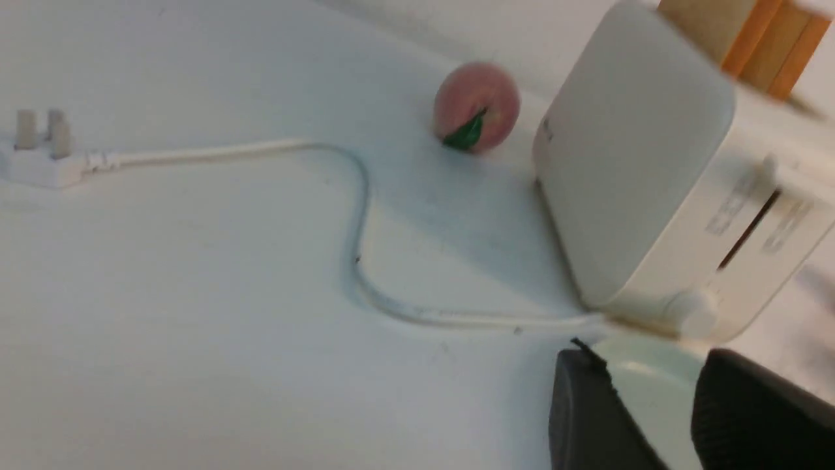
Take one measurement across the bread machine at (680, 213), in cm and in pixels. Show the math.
Real size ≈ 23.5 cm
Edges: (556, 95), (770, 300)
Size in pixels = √((770 - 556)² + (300 - 95)²) = 296 px
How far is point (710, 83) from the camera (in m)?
0.348
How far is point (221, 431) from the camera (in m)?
0.242
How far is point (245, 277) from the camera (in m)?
0.312
